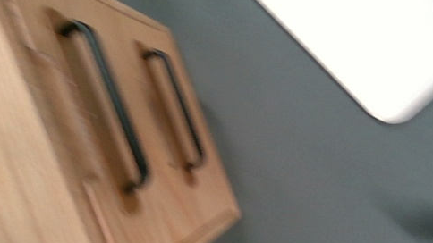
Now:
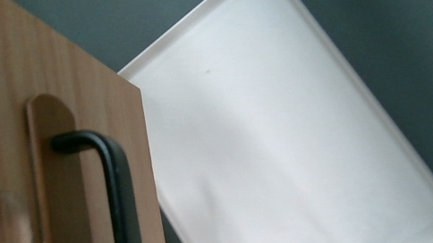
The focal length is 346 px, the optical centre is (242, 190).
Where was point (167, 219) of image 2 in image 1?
[299, 45]
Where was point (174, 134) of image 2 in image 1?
out of view
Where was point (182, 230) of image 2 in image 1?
[314, 51]
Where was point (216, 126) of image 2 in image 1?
out of view
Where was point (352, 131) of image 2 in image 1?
out of view
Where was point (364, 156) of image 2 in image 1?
out of view
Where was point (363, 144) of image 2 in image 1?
out of view
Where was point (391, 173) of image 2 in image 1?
out of view
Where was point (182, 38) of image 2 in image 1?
out of view
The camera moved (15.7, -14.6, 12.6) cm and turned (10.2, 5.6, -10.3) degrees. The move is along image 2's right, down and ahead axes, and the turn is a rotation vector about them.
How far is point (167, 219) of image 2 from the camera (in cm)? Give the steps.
Same point in image 1: (299, 45)
Lens distortion: small
Corrected for the turn = (299, 45) rotated by (-10.2, -5.6, 10.3) degrees = (281, 123)
Parallax in x = 281 - 167 = 114 px
Pixels from centre = 281 - 242 = 39 px
Depth = (focal length · move right - pixels from centre · move ahead) / parallax = (346 · 15.7 - 39 · 12.6) / 114 = (5432.2 - 491.4) / 114 = 4940.8 / 114 = 43.3 cm
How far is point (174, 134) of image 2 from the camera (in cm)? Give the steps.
Same point in image 1: out of view, so can't triangulate
Estimated depth ≈ 42.7 cm
